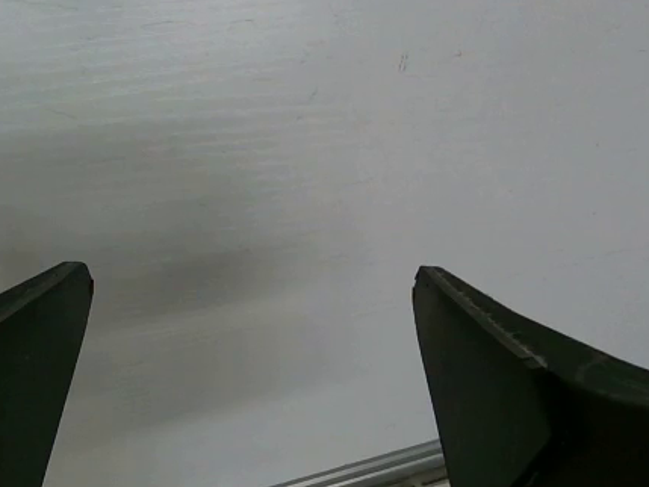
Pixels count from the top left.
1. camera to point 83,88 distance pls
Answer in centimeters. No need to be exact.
20 centimeters
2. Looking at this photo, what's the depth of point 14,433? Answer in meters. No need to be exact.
0.11 meters
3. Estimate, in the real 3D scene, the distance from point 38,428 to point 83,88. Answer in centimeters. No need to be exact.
12 centimeters
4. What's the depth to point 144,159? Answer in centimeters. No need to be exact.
21 centimeters
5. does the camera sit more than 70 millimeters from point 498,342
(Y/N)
Y
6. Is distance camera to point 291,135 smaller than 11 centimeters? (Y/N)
N
